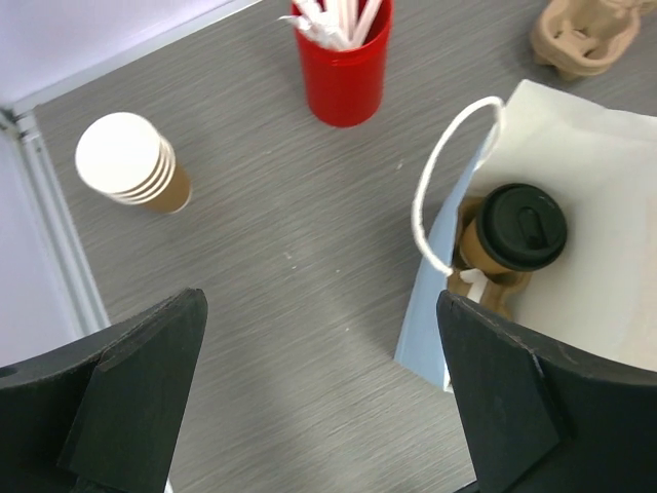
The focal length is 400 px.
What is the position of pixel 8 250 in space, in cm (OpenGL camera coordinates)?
(-41.1, -0.2, -51.0)

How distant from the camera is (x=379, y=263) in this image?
509 mm

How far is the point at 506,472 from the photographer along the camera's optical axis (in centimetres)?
9.4

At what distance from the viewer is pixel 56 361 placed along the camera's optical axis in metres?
0.081

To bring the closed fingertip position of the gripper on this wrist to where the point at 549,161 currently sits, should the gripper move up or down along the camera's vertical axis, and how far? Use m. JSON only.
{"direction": "up", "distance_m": 0.094}

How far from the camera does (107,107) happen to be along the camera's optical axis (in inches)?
22.64

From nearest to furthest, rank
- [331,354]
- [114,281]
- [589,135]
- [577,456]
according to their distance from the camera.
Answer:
[577,456] → [589,135] → [331,354] → [114,281]

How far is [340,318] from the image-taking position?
1.635 feet

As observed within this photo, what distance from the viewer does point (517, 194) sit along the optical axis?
383mm

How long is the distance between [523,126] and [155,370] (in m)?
0.298

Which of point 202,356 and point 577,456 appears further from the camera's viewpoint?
point 202,356

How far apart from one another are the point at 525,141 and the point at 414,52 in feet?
1.022

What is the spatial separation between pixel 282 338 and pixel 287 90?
0.338 metres

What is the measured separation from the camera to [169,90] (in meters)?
0.575

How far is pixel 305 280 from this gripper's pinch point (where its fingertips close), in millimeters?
363

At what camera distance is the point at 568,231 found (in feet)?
1.280

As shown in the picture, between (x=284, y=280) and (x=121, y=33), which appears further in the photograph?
(x=121, y=33)

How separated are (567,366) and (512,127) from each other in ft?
0.874

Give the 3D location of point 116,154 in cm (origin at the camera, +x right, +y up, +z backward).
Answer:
(-22.1, 9.7, -41.5)

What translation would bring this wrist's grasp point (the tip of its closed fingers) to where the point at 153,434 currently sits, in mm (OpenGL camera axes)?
(-43, -31, 45)

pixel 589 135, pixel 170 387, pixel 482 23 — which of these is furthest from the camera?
pixel 482 23

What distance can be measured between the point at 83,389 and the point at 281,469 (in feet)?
1.495

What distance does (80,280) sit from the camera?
1.768ft

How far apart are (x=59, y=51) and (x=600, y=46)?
0.730m

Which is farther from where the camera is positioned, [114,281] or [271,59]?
[271,59]

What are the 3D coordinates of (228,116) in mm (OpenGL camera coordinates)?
(-141, 184, -562)

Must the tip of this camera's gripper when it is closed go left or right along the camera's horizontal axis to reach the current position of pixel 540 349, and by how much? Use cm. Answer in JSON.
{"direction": "right", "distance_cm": 5.0}
